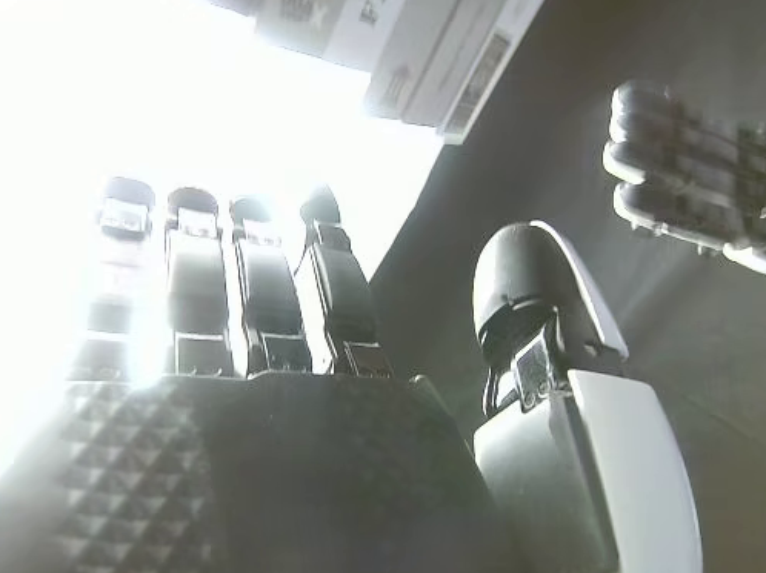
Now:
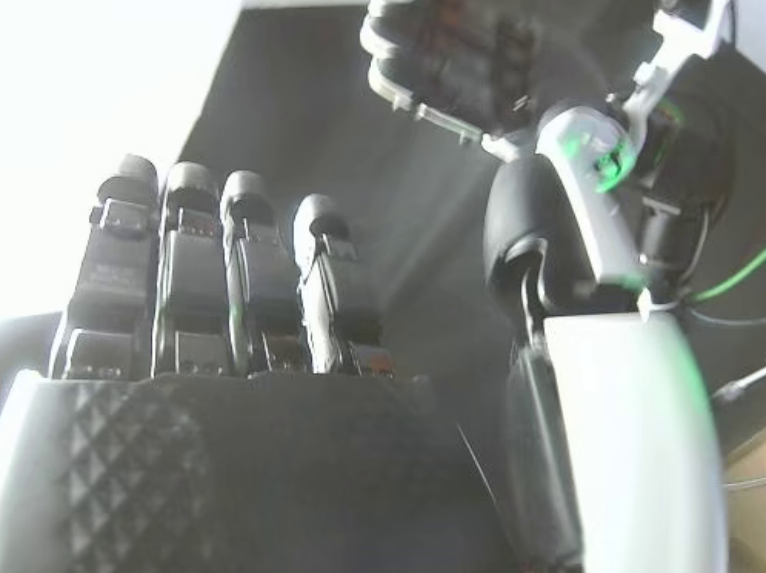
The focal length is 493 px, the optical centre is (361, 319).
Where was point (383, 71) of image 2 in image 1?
[626, 195]
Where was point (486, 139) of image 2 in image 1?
[728, 247]
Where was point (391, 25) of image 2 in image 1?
[634, 149]
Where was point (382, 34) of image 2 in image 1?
[625, 159]
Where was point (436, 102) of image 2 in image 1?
[682, 219]
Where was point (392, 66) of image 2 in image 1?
[637, 191]
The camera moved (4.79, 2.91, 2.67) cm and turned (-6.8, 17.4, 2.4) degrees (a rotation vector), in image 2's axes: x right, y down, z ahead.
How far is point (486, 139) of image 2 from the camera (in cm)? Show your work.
Same point in image 1: (728, 247)
Lens distortion: too large to triangulate
Depth by eye ≈ 30.8 cm
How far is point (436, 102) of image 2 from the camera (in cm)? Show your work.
Same point in image 1: (682, 219)
Lens distortion: too large to triangulate
Depth by eye ≈ 28.1 cm
